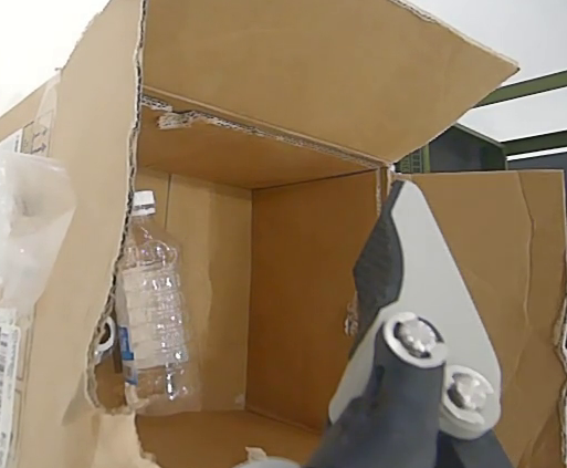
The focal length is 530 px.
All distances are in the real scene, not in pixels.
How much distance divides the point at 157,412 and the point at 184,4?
36.2 cm

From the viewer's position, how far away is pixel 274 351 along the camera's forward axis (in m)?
0.544

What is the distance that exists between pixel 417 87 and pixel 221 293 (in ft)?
0.893

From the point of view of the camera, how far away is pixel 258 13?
281 millimetres

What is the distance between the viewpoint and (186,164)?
0.471 m

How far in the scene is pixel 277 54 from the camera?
31.8cm

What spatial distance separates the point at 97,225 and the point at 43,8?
0.337 metres

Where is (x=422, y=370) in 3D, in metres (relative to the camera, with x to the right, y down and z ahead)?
(0.020, 0.020, 0.093)

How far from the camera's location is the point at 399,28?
328 millimetres

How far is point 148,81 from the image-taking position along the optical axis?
0.305 meters

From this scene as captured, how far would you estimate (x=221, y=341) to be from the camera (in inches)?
21.48

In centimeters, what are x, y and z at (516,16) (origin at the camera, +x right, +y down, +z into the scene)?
(114.8, -108.5, 287.9)

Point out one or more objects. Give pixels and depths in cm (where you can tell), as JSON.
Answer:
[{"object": "box", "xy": [319, 68], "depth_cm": 34.2}, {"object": "bottle", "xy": [151, 311]}]

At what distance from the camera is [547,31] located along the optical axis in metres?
3.155

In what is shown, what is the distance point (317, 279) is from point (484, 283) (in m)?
0.130
